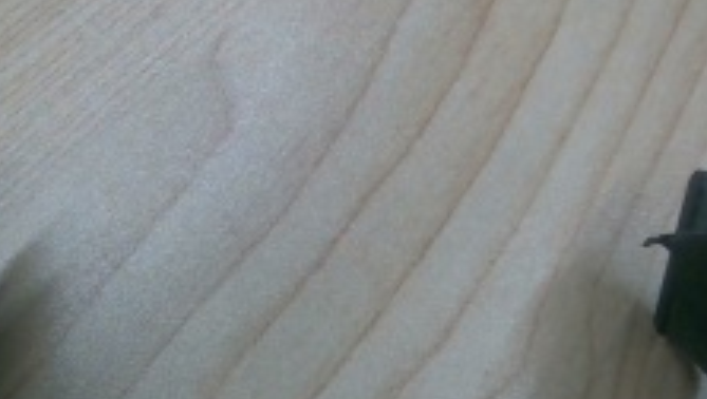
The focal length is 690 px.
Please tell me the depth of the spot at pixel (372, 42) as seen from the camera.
11.5 cm

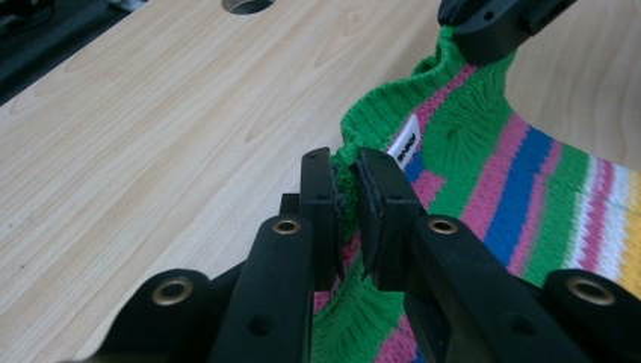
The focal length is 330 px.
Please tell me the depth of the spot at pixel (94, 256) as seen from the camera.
17.5 cm

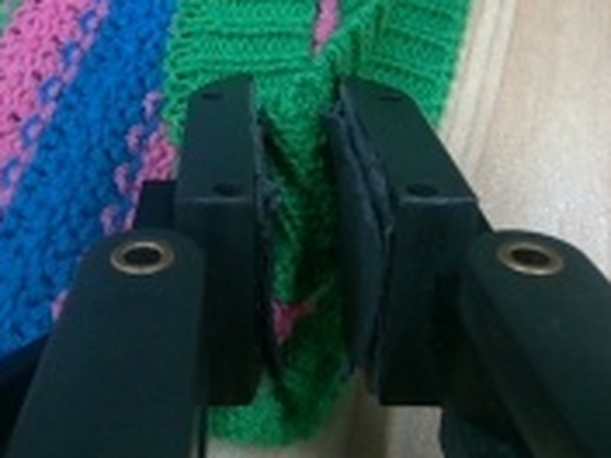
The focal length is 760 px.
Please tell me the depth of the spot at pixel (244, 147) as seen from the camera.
8.4 cm

